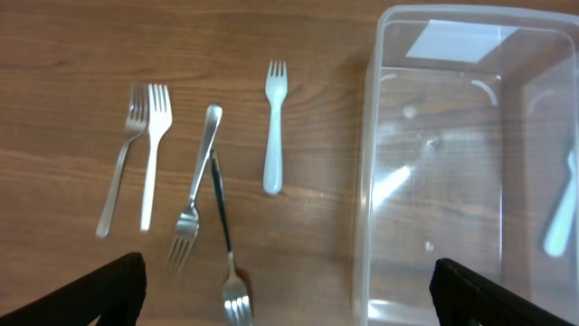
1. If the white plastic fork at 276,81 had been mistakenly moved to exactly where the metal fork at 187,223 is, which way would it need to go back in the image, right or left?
right
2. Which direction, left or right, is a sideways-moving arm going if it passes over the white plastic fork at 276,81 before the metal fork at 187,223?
left
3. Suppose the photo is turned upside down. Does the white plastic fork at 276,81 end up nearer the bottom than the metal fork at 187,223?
yes
